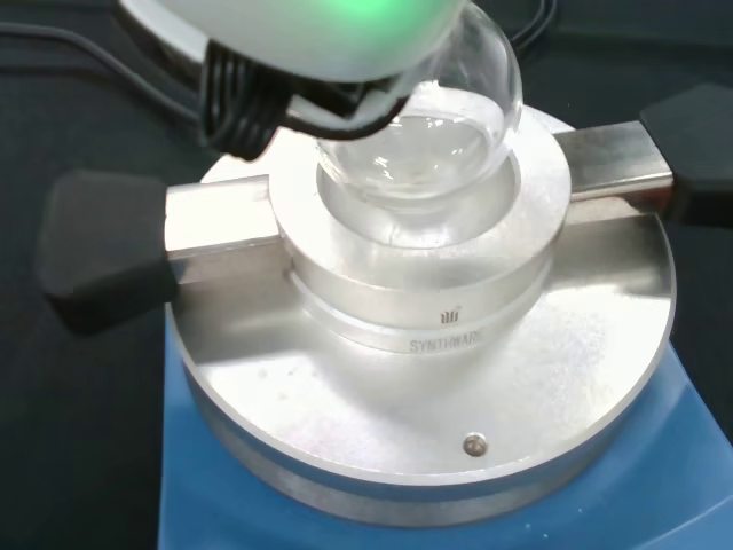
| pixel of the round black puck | not in view |
| the silver block at (458, 378) z-depth | 17.6 cm |
| point (369, 521) vs point (110, 362) nearer | point (369, 521) |
